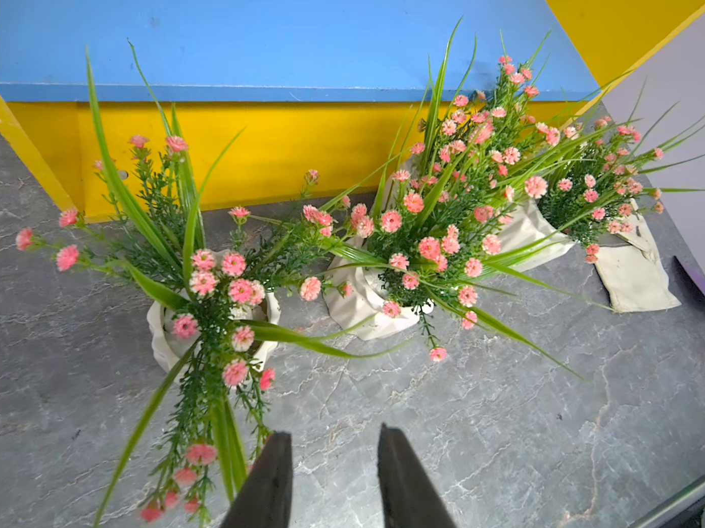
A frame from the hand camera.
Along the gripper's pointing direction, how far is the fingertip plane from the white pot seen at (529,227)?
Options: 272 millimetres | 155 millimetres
272 millimetres

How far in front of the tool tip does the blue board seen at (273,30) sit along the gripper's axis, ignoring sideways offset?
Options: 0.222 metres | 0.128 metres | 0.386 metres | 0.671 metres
0.222 metres

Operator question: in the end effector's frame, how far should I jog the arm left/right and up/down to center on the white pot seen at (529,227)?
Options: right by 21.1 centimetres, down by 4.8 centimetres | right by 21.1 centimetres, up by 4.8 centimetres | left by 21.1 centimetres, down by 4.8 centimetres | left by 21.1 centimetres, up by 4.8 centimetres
right by 21.1 centimetres, down by 4.8 centimetres

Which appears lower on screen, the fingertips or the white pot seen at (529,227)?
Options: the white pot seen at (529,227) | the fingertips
the fingertips

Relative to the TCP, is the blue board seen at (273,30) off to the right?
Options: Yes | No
No

